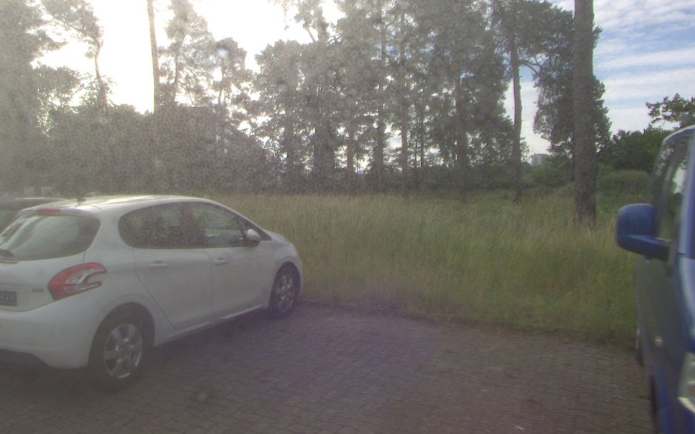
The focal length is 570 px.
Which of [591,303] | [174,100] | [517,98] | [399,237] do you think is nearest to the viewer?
[591,303]

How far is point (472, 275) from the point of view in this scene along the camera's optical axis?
7.67 meters

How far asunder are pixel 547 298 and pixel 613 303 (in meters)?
0.81

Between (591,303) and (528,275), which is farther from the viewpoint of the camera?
(528,275)

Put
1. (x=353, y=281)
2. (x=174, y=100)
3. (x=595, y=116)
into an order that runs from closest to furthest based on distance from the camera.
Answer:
(x=353, y=281), (x=595, y=116), (x=174, y=100)

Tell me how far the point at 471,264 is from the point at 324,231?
3295mm

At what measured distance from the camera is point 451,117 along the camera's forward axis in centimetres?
5596

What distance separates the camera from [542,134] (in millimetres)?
45475

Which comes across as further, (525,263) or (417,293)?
(525,263)

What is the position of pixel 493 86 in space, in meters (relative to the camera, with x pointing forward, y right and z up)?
(49.25, 12.20, 10.65)

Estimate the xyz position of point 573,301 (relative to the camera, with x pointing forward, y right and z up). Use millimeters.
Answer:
(6561, 2448, -886)

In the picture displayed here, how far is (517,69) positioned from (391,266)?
39.9 meters

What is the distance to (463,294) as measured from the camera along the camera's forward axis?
721cm

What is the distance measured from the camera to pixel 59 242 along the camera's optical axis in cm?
438

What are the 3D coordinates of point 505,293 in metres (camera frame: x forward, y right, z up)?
(7.09, 1.88, -0.87)

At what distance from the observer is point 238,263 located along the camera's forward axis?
578cm

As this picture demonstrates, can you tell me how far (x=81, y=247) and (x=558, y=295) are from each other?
5761 millimetres

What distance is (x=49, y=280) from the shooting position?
4.07m

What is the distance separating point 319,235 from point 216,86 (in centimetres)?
5286

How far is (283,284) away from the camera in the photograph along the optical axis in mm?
6656

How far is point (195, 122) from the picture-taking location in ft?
208

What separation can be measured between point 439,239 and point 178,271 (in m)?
6.39

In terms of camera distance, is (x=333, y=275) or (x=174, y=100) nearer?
(x=333, y=275)
